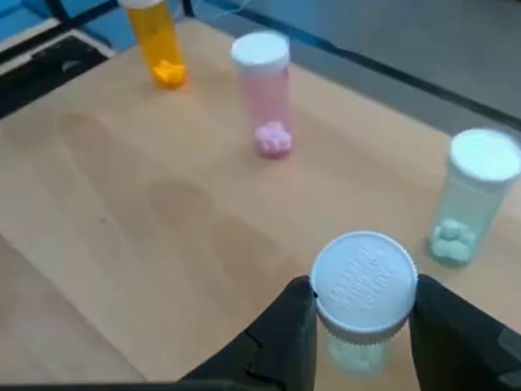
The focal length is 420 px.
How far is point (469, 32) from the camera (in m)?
2.13
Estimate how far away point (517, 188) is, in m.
0.22
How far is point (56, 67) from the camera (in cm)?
52.3
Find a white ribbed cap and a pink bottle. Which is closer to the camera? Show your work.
White ribbed cap: at (363, 273), depth: about 10.1 cm
Pink bottle: at (259, 49), depth: about 19.3 cm
Comparison: 10.1 < 19.3
Answer: white ribbed cap
